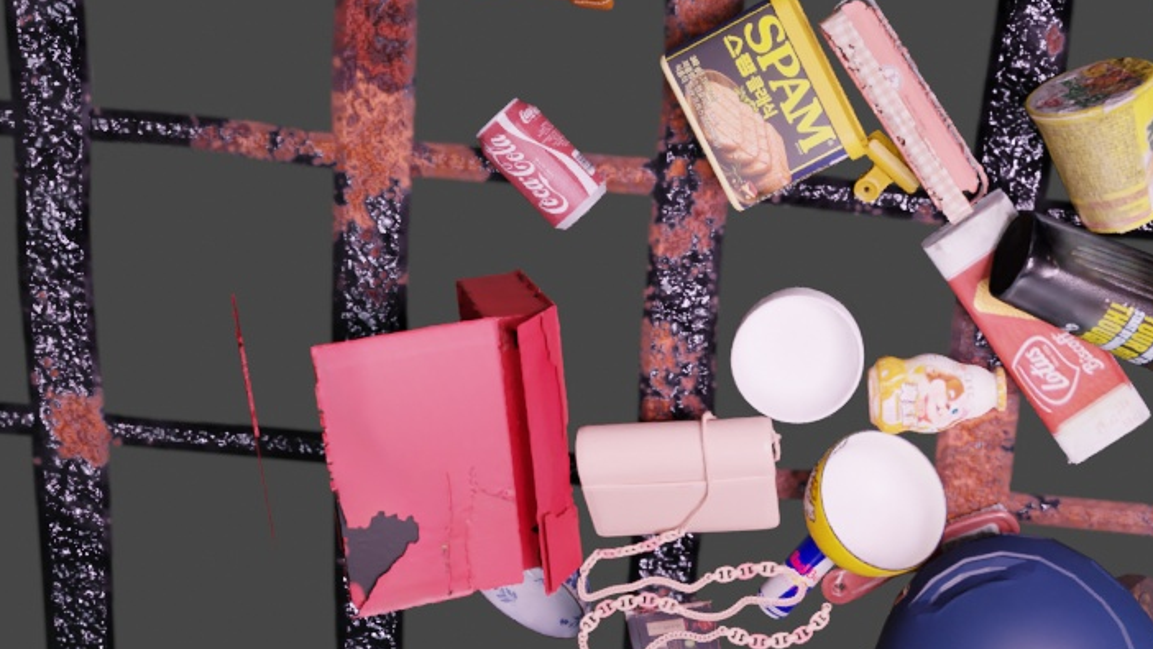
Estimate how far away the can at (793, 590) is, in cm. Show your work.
Edges: (822, 550), (762, 611)
Actual size ~ 7.1 cm
Apparent size = sqrt((822 - 762)**2 + (611 - 550)**2) = 86 px
Focal length ~ 1510 px
Distance from the camera = focal length * actual size / apparent size = 1510 * 7.1 / 86 = 124.7 cm
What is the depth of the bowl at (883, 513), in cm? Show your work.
Edges: (875, 430), (875, 577)
Actual size ~ 11.9 cm
Apparent size = 577 - 430 = 147 px
Distance from the camera = focal length * actual size / apparent size = 1510 * 11.9 / 147 = 122.2 cm
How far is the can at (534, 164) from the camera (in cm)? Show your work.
Edges: (494, 115), (589, 210)
Actual size ~ 10.3 cm
Apparent size = sqrt((589 - 494)**2 + (210 - 115)**2) = 134 px
Distance from the camera = focal length * actual size / apparent size = 1510 * 10.3 / 134 = 116.1 cm
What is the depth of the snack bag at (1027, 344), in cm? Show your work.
Edges: (959, 218), (1112, 443)
Actual size ~ 21.7 cm
Apparent size = sqrt((1112 - 959)**2 + (443 - 218)**2) = 272 px
Distance from the camera = focal length * actual size / apparent size = 1510 * 21.7 / 272 = 120.5 cm
